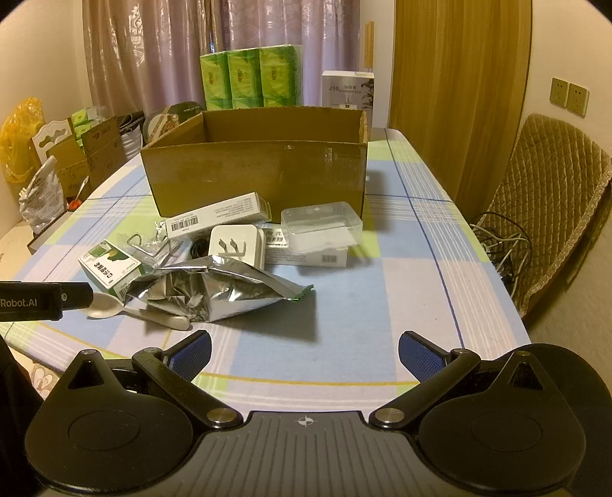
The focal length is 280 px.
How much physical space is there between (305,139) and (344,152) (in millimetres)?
228

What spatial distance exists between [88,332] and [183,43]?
172.4cm

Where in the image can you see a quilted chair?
(551, 199)

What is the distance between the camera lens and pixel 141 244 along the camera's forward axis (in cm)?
37.9

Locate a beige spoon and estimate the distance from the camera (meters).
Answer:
(111, 308), 0.271 meters

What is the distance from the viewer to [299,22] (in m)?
1.156

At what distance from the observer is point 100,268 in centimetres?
28.4

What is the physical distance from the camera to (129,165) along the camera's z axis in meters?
0.652

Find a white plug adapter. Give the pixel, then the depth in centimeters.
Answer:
[237, 243], 30.1 centimeters

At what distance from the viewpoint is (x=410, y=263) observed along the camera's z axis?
1.117ft

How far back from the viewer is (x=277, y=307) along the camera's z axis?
291mm

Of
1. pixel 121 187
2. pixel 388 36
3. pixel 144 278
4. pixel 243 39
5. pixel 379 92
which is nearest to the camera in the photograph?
pixel 144 278

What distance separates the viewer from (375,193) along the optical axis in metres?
0.482

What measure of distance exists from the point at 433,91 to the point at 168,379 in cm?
96.0

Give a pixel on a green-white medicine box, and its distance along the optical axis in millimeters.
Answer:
[111, 268], 285 millimeters

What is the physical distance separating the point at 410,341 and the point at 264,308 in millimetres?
198

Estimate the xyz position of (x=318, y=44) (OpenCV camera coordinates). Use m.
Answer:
(0.064, -1.206, 1.230)

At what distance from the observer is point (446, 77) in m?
0.670

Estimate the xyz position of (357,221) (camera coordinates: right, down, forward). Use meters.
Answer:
(0.057, -0.047, 0.318)

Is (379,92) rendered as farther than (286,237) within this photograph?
Yes

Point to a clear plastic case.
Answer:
(321,226)

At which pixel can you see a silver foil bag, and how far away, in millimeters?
[218,291], 255 millimeters

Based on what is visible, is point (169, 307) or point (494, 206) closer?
point (169, 307)
